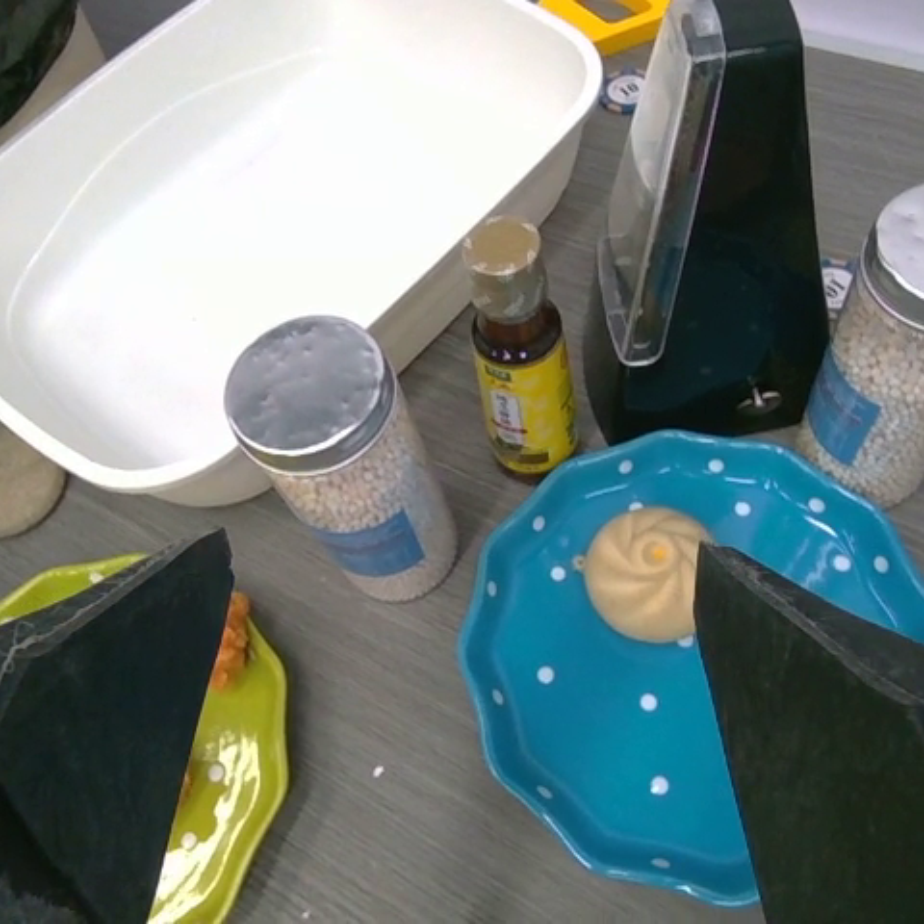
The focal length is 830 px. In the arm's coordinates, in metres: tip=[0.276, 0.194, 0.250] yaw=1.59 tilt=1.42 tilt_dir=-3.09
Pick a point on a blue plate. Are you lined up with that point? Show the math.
Blue plate: at (603, 745)
Spot straight below the gripper: (556, 783)
Offset right in the image ≈ 0.020 m
Offset up in the image ≈ 0.015 m
Image right, in the arm's axes = (cos(yaw), sin(yaw)) = (cos(1.59), sin(1.59)) = (-0.019, 1.000)
Image up, in the arm's axes = (-sin(yaw), cos(yaw)) = (-1.000, -0.019)
Move = offset right × image right + offset up × image up = 0.020 × (-0.019, 1.000) + 0.015 × (-1.000, -0.019) = (-0.015, 0.020) m
Target = tip + move = (0.276, 0.194) + (-0.015, 0.020) = (0.261, 0.214) m
Distance to move = √((-0.015)² + 0.020²) = 0.025 m
Lined up (within 0.02 m)? 0.025 ≥ 0.02, so no
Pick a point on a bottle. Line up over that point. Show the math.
Bottle: at (522, 370)
Spot straight below the gripper: (556, 783)
Offset right in the image ≈ 0.000 m
Offset up in the image ≈ 0.141 m
Image right, in the arm's axes = (cos(yaw), sin(yaw)) = (cos(1.59), sin(1.59)) = (-0.019, 1.000)
Image up, in the arm's axes = (-sin(yaw), cos(yaw)) = (-1.000, -0.019)
Move = offset right × image right + offset up × image up = 0.000 × (-0.019, 1.000) + 0.141 × (-1.000, -0.019) = (-0.141, -0.003) m
Target = tip + move = (0.276, 0.194) + (-0.141, -0.003) = (0.135, 0.191) m
Distance to move = √((-0.141)² + (-0.003)²) = 0.141 m
Lined up to begin with (within 0.02 m)? 0.141 ≥ 0.02, so no
